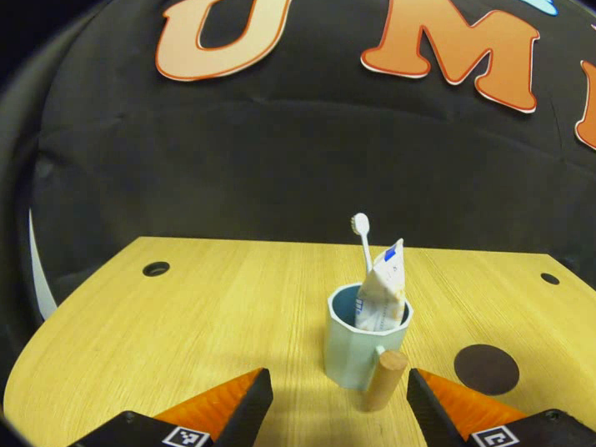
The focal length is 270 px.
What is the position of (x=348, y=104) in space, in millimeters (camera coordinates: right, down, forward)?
(85, -260, 458)

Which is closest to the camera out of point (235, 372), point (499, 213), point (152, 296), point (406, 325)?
point (406, 325)

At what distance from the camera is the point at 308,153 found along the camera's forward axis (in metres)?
0.513

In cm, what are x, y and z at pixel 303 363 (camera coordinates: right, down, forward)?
(0.2, 19.2, 28.4)

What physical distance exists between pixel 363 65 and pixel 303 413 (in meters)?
0.611

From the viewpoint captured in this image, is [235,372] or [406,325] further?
[235,372]

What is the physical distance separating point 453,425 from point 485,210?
624 mm

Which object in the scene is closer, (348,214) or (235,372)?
(235,372)

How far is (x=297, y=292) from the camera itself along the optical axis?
437 mm

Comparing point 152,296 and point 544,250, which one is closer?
point 152,296

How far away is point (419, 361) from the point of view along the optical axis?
267mm

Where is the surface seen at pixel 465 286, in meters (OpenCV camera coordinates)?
(0.324, 0.133, 0.431)

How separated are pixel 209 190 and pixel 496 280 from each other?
2.178 feet

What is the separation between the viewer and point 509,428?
0.042 m

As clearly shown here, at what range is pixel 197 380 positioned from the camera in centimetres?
25.1

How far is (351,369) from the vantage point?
0.724 feet

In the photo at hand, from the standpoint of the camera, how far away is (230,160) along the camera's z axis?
1.731 feet

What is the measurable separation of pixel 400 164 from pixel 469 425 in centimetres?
52.2

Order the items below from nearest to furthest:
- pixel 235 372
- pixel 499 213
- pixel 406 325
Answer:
pixel 406 325 < pixel 235 372 < pixel 499 213

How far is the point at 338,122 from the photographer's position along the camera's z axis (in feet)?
1.566

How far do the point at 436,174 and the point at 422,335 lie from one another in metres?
0.377

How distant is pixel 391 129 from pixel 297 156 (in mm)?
194

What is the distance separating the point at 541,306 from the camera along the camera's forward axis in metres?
0.336
